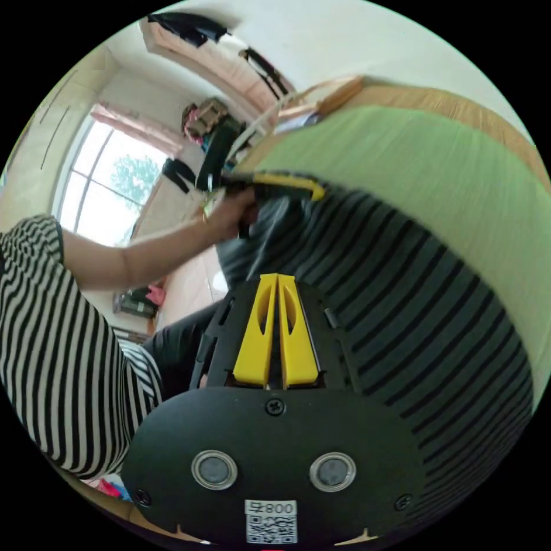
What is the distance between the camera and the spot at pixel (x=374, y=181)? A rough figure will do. 29 cm
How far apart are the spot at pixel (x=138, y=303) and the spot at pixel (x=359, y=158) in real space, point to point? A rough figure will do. 431 cm
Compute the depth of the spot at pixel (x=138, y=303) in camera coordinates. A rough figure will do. 296 cm
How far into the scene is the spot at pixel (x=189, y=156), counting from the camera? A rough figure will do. 243 cm
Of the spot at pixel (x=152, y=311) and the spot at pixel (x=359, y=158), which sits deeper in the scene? the spot at pixel (x=152, y=311)
